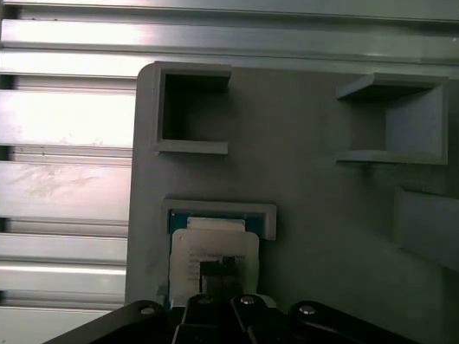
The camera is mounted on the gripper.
the grey moulded fixture at 399,111 distance to camera (meters): 0.171
the grey moulded fixture at 399,111 grasp width (meters): 0.047
